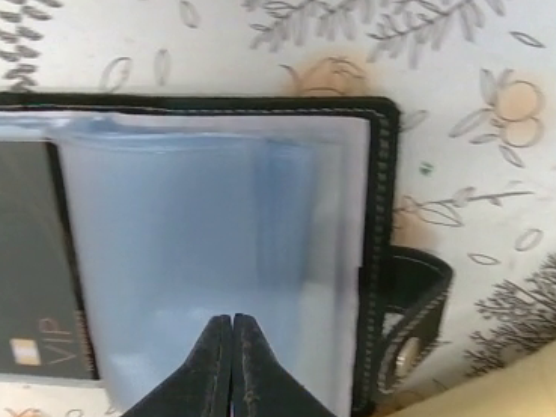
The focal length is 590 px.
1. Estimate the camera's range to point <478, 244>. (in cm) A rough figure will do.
16 cm.
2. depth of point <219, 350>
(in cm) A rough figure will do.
12 cm.
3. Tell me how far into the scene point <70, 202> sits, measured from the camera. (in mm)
163 mm.
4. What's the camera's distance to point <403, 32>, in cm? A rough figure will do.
14 cm.
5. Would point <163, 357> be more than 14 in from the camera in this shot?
No.
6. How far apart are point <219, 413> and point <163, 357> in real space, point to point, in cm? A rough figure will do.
10 cm.
